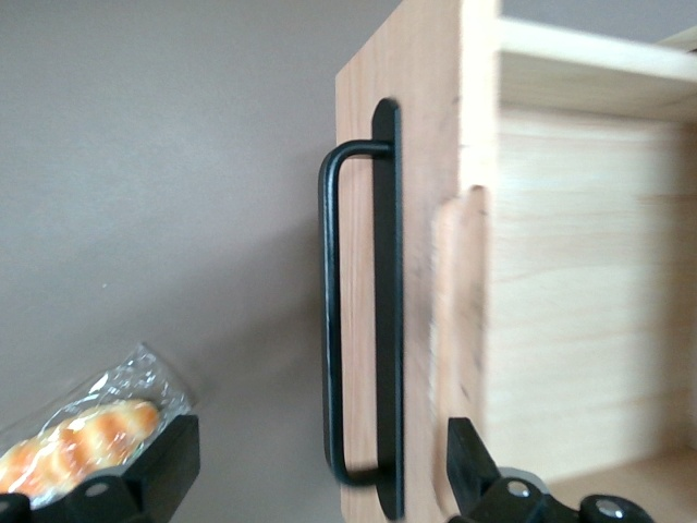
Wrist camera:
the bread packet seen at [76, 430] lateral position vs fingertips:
left by 23 cm
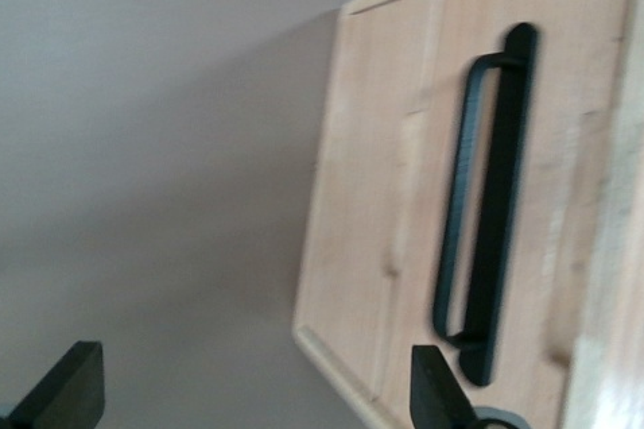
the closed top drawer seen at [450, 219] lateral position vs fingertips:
right by 10 cm
